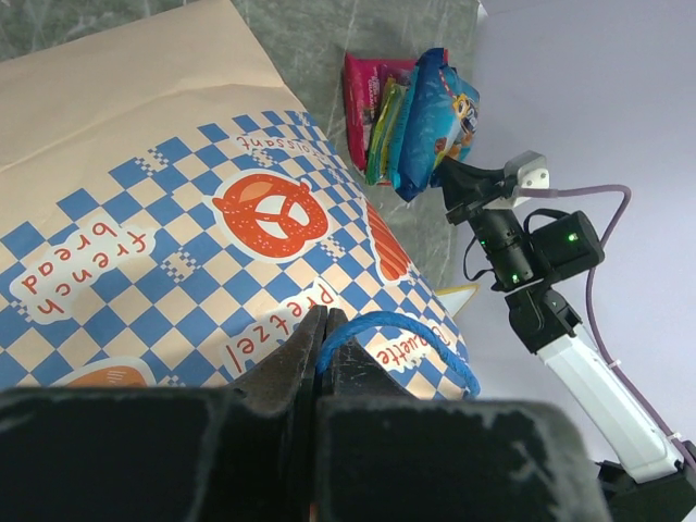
Distance from point (533, 161) to point (311, 179) in cm?
32.6 cm.
Calculate the distance from point (264, 32) to point (270, 183). [cm]
31.9 cm.
the depth at point (533, 161) in cm?
46.5 cm.
Point (214, 60) and point (209, 367): distance in cm?
19.7 cm.
When you look at this picture and think about how far things are from the camera, which would you say is nearer, point (207, 169) or point (209, 367)?
Point (209, 367).
Does the camera see point (264, 32) at a greater distance than point (311, 179)? Reply YES or NO.
YES.
